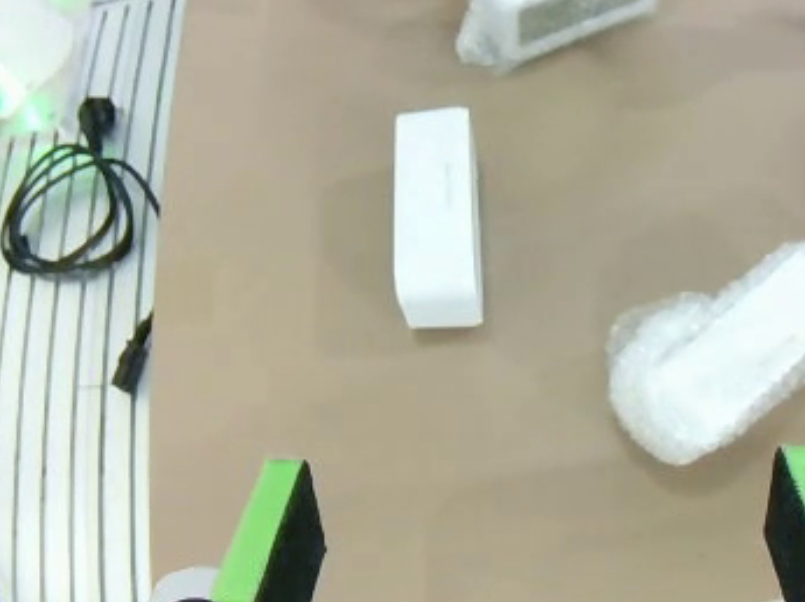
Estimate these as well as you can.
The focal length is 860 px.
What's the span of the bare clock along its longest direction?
Around 0.138 metres
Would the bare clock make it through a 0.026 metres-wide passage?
No
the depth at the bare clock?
Around 0.505 metres
